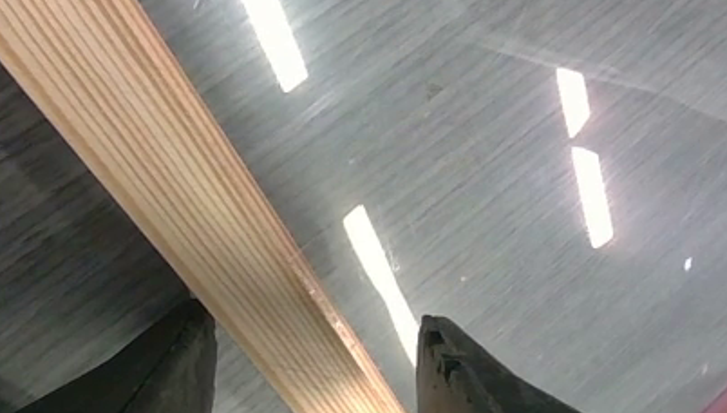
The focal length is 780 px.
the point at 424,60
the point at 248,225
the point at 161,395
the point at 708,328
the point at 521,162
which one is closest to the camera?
the point at 161,395

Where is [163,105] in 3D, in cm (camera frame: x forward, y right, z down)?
(11.1, -2.9, -1.4)

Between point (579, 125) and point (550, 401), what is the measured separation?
4.19 inches

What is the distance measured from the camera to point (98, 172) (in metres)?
0.111

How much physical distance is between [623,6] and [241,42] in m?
0.095

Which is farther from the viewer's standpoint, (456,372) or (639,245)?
(639,245)

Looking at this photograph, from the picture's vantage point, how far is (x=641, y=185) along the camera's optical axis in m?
0.216

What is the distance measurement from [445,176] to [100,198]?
76 mm

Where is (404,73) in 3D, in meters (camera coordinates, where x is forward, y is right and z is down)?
(0.154, 0.008, -0.026)

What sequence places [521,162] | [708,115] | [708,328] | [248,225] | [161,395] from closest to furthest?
[161,395]
[248,225]
[521,162]
[708,115]
[708,328]

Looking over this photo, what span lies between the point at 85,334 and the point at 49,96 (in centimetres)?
5.2

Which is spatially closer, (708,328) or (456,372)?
(456,372)

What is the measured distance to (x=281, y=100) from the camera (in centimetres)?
14.1

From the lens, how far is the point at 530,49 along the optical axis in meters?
0.171

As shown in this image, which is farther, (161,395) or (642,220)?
(642,220)

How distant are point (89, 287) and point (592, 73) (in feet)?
0.399

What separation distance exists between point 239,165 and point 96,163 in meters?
0.022

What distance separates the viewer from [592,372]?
246 mm

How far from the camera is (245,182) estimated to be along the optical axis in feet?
0.406

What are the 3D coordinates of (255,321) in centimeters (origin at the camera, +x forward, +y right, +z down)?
(13.7, -1.9, 2.0)

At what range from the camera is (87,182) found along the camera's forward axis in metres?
0.127

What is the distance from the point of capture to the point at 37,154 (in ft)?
0.394

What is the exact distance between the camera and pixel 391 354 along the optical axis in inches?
7.43
